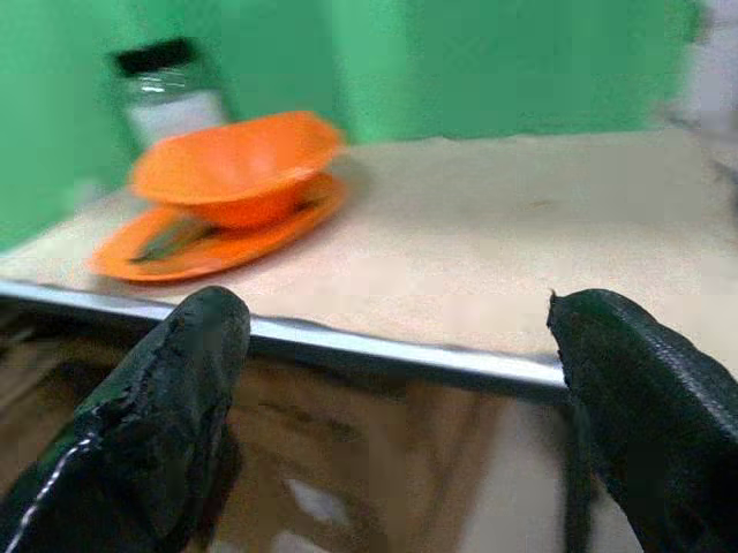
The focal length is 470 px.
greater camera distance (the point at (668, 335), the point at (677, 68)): point at (677, 68)
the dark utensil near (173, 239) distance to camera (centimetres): 42.8
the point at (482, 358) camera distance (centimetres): 23.0
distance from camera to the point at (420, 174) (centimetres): 45.1
